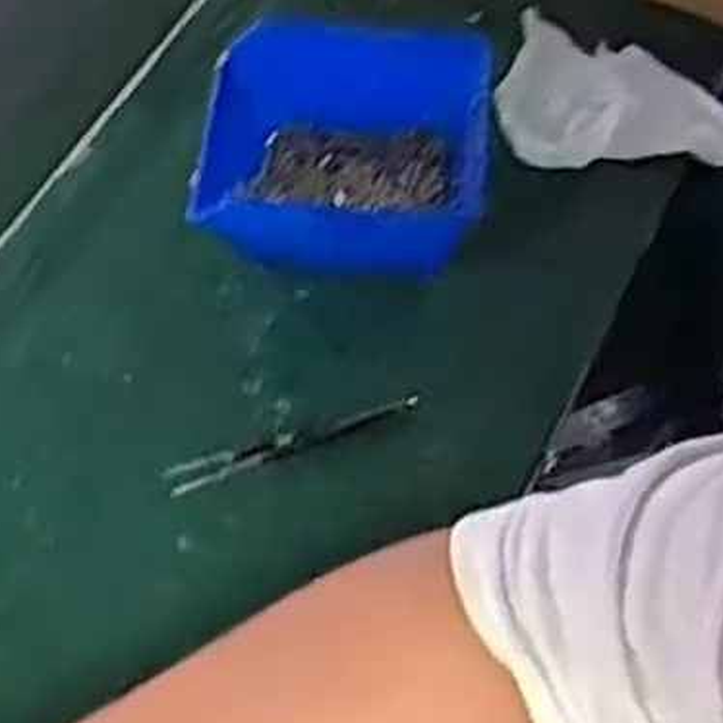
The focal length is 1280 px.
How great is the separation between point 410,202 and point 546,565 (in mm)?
315

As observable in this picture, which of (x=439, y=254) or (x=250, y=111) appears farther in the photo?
(x=439, y=254)

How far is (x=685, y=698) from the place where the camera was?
391 millimetres

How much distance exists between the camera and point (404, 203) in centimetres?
70.8

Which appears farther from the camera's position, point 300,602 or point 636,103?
point 636,103

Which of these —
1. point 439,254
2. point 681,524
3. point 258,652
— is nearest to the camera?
point 681,524

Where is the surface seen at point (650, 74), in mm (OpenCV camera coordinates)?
(153, -152, 695)

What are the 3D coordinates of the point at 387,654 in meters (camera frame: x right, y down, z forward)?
(0.009, 0.104, 0.453)

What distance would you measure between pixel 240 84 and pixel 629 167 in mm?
210

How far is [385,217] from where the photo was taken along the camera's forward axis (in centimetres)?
71.4

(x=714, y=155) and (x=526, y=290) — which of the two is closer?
(x=714, y=155)

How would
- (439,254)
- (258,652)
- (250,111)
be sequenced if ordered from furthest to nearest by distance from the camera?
(439,254), (250,111), (258,652)

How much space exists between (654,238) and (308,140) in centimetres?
20.8

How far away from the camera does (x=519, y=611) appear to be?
43.1 cm

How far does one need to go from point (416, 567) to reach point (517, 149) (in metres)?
0.29

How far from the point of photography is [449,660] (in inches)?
17.85

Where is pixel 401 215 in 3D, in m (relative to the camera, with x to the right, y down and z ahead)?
(0.022, -0.080, 0.712)

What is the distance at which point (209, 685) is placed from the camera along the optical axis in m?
0.45

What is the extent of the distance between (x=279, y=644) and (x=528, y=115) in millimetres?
352

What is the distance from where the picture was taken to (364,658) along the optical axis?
45.2cm

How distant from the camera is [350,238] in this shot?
0.73m

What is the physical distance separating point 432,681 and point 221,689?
74 millimetres

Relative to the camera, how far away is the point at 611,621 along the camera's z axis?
16.19 inches
